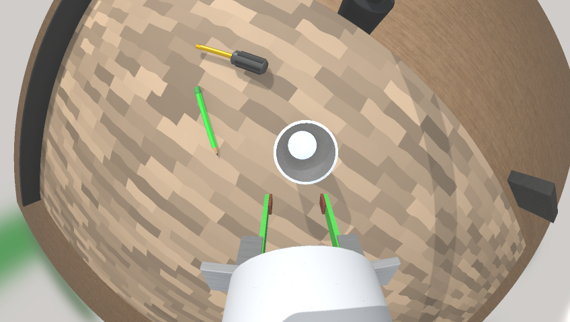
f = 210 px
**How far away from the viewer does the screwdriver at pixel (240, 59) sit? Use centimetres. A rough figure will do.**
28 centimetres

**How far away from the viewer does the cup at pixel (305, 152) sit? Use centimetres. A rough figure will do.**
32 centimetres

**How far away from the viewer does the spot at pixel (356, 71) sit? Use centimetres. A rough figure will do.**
30 centimetres

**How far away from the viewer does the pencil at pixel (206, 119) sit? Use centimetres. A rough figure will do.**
32 centimetres

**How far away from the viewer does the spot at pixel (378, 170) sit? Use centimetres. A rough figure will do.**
33 centimetres

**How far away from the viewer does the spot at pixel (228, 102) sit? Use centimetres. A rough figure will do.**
32 centimetres

